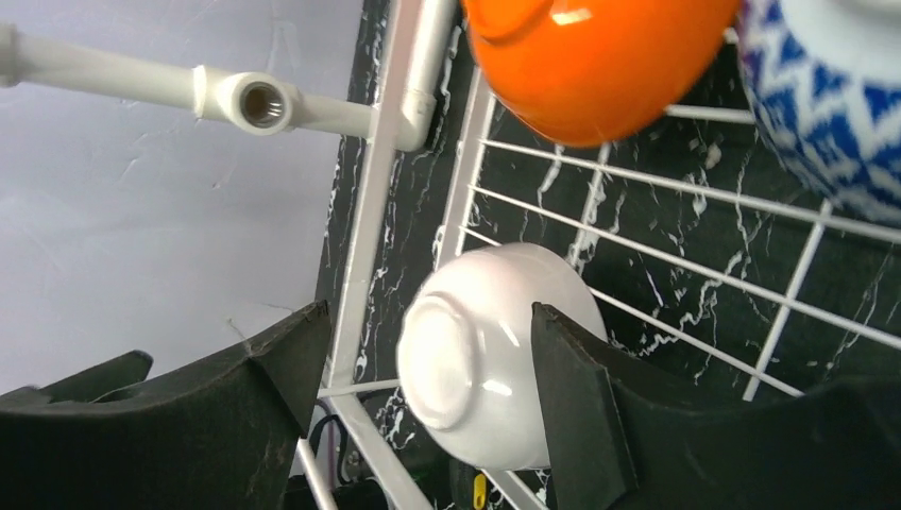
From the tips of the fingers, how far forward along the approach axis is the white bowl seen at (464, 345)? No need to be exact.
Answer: 1 cm from the fingertips.
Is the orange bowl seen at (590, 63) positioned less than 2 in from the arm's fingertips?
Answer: No.
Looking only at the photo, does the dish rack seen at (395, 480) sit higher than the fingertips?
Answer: No.
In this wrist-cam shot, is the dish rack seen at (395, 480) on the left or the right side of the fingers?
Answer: Left.
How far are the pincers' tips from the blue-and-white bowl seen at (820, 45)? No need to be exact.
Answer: I'd put it at 12 cm.
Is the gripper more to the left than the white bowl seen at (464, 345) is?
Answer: Yes.
